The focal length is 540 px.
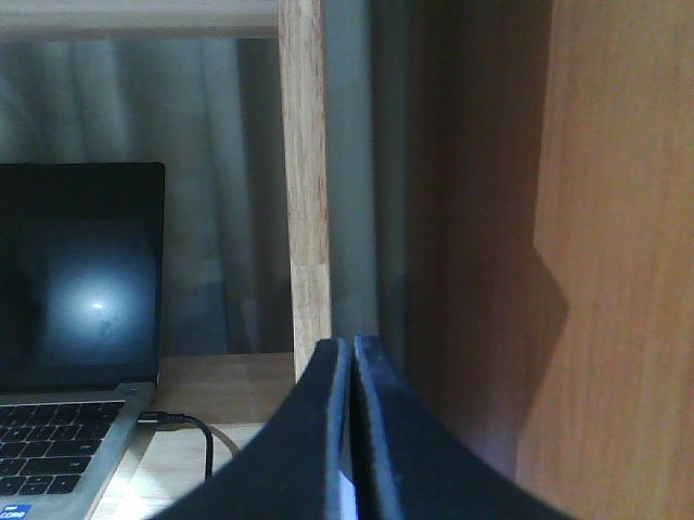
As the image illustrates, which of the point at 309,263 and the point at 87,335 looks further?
the point at 87,335

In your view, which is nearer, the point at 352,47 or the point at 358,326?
the point at 352,47

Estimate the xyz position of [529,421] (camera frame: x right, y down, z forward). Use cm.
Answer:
(13.9, 13.7, 41.2)

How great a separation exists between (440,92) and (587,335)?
33.8cm

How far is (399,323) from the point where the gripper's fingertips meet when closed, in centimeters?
63.8

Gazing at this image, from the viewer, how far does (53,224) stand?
1.722 ft

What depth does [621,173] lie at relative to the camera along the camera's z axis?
10.86 inches

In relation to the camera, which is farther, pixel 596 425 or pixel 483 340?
pixel 483 340

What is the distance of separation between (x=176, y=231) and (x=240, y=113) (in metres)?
0.156

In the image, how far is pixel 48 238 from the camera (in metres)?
0.522

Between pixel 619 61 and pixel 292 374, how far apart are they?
372 mm

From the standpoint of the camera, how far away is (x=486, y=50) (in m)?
0.439

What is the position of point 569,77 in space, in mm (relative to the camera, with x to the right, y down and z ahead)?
(136, -100, 329)

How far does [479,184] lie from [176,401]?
32.5cm

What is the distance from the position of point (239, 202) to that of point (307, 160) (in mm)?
398

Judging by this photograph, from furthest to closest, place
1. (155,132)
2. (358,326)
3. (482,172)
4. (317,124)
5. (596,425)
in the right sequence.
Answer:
(358,326) → (155,132) → (482,172) → (596,425) → (317,124)

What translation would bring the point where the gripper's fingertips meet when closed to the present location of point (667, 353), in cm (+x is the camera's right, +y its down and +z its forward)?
(16.5, 2.7, 15.9)

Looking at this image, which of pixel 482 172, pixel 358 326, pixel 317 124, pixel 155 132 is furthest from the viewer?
pixel 358 326

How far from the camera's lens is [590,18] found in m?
0.310

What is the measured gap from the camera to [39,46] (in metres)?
0.594

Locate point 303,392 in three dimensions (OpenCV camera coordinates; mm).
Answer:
(-7, 26, 91)

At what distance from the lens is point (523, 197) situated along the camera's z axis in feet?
1.289

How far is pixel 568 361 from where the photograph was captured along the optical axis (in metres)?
0.351

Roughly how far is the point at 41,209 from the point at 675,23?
1.743 ft

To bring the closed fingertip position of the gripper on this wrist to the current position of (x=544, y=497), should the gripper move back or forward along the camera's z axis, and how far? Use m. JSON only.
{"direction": "forward", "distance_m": 0.143}

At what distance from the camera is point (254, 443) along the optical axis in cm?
7.6

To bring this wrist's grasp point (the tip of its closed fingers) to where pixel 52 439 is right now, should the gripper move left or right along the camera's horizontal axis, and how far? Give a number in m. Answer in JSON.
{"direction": "left", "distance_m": 0.220}
